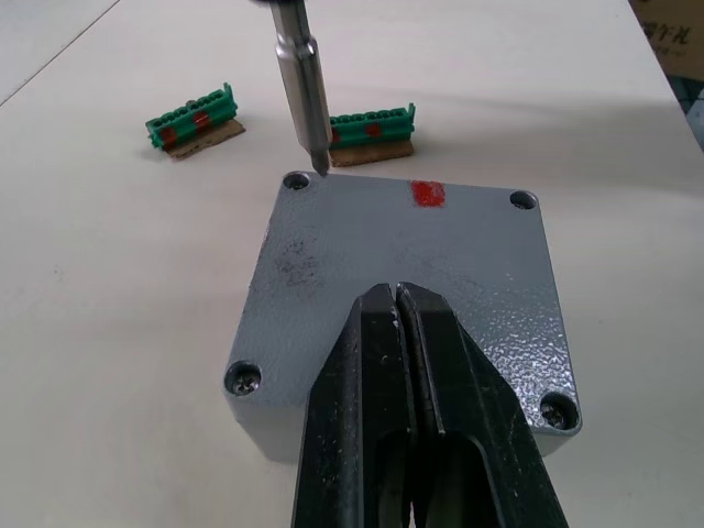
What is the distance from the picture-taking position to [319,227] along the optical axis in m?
0.119

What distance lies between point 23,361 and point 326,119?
5.38 inches

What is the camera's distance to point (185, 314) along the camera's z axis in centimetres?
16.2

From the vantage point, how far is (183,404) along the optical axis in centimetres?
14.1

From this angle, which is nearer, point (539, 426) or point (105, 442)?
point (539, 426)

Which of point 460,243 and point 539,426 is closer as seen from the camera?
point 539,426

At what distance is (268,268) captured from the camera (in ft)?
0.361

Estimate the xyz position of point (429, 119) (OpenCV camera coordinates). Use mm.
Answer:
(43, -81, 241)

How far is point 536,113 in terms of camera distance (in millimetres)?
246

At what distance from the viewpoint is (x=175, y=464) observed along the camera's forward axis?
0.425 ft

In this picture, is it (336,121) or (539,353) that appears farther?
(336,121)

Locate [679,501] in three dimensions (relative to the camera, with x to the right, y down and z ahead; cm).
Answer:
(9.8, 7.1, 12.8)

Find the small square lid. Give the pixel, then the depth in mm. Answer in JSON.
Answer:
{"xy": [374, 242], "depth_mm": 116}

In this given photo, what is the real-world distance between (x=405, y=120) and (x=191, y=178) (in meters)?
0.110

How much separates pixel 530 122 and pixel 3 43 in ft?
1.108

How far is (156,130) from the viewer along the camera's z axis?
20.7cm

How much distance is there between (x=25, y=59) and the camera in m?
0.267

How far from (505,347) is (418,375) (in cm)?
3.7
